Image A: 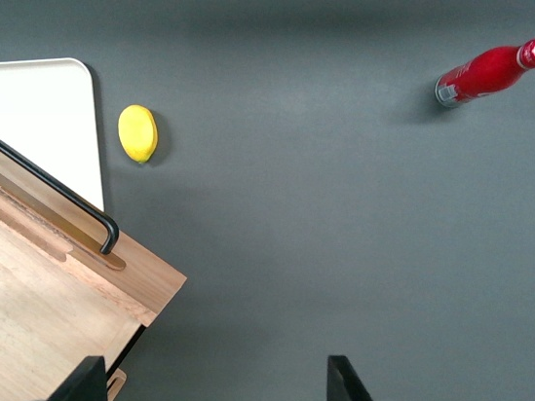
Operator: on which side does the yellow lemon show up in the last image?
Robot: left
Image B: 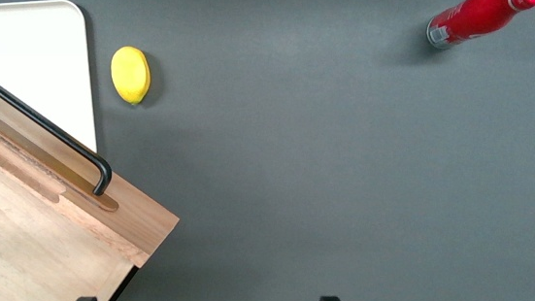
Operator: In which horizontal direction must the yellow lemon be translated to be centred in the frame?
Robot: right
